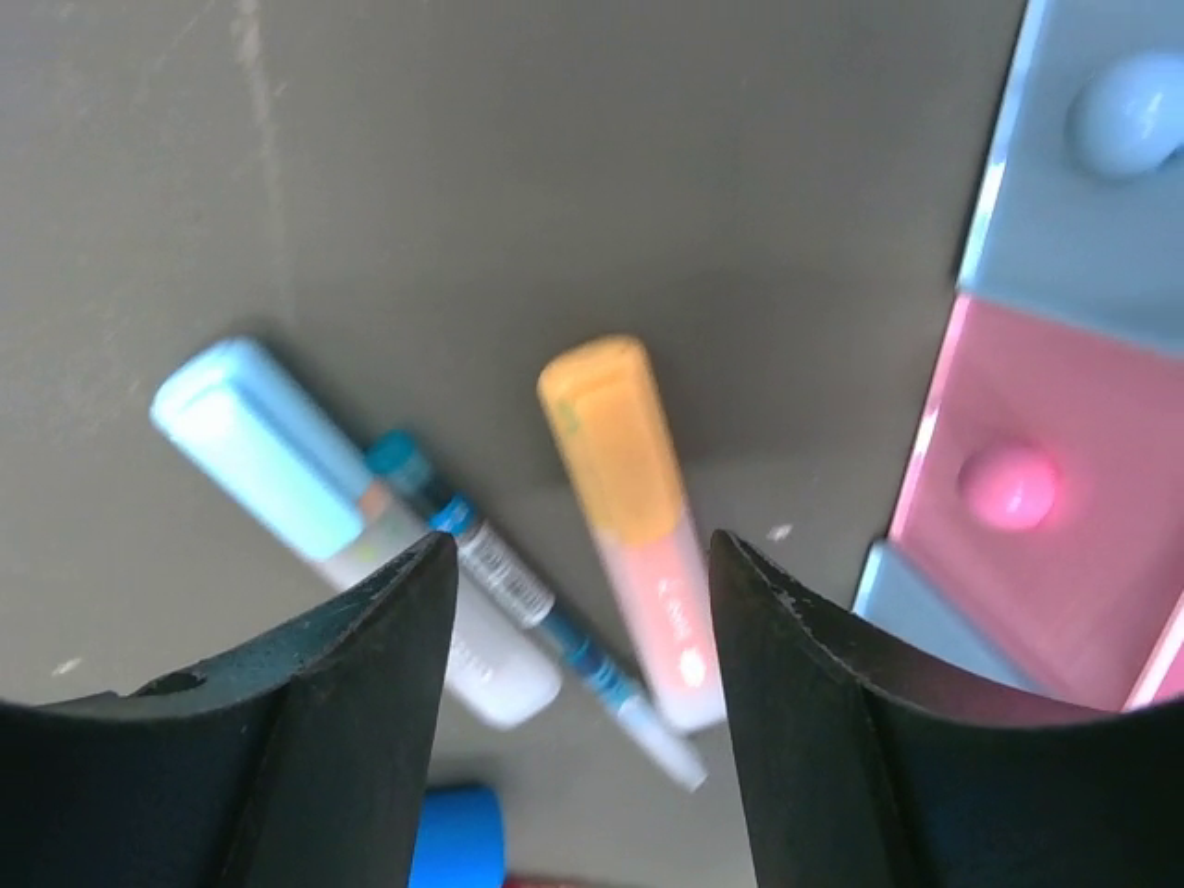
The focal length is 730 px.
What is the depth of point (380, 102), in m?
0.129
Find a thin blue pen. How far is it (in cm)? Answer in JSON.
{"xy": [528, 602], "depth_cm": 17.8}
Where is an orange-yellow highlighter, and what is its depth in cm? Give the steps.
Pixel: (629, 518)
Edges: (599, 550), (692, 521)
Apparent size = √((692 - 599)² + (550 - 521)²) = 97 px
True size ≈ 2.3 cm
Distance from the camera = focal length × true size / apparent size = 730 × 2.3 / 97 = 17.3 cm
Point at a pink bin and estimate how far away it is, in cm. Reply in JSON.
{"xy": [1036, 537], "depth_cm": 15.3}
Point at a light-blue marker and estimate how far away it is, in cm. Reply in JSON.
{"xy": [315, 491], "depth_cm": 14.3}
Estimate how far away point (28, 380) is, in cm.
13.7
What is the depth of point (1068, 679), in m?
0.145
